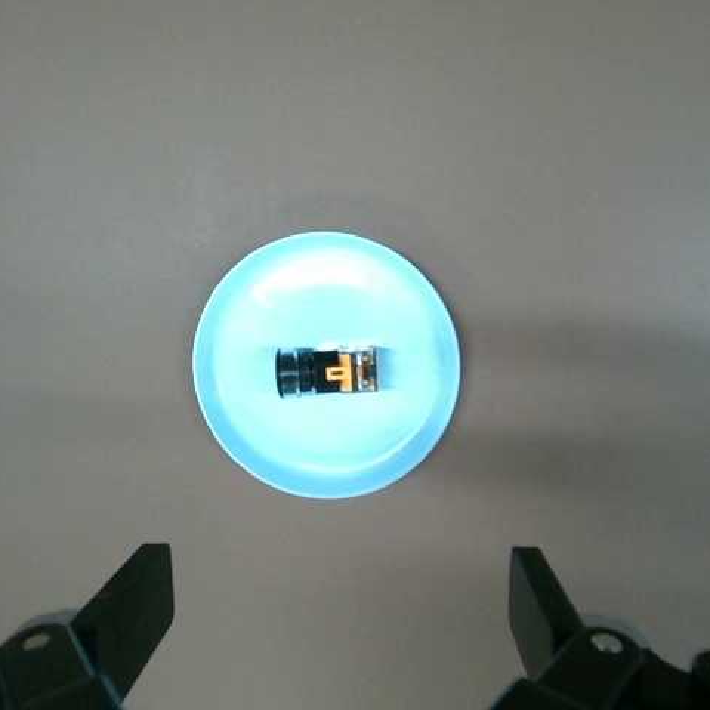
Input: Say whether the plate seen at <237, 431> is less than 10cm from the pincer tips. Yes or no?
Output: No.
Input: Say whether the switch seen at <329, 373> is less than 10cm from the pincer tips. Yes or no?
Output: No.
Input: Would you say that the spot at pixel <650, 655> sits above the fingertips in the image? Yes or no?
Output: No.
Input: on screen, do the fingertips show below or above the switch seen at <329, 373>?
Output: Below.
